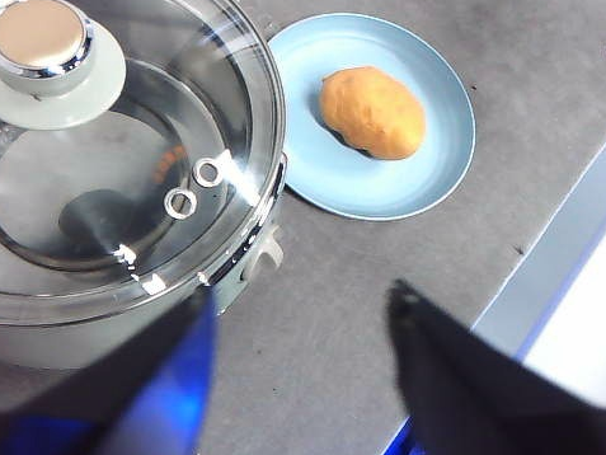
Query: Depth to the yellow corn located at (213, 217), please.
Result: This photo doesn't show any yellow corn.
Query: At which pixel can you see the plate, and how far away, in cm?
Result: (447, 120), 51.8 cm
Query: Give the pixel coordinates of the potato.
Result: (371, 111)
